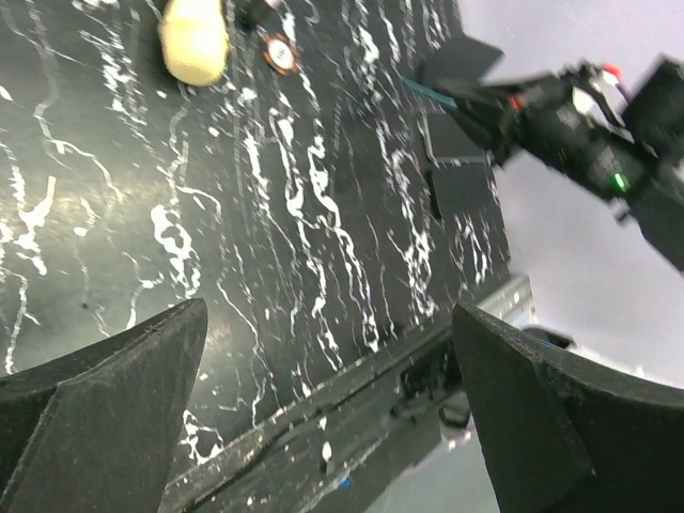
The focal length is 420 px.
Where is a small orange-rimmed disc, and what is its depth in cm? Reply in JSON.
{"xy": [279, 53], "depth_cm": 40.9}
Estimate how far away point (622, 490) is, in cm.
6.5
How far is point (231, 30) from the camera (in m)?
0.38
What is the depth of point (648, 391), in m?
0.07
